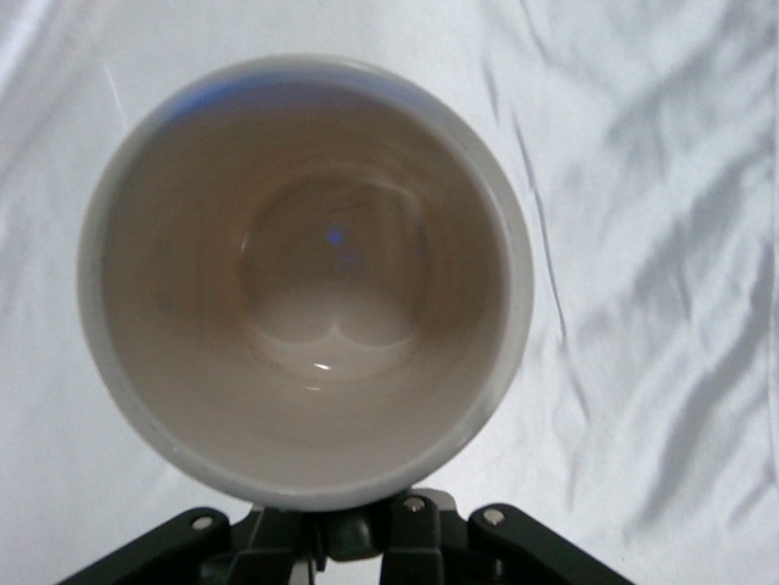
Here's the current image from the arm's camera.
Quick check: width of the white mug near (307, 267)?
About 11 cm.
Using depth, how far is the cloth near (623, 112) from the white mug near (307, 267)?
About 22 cm.
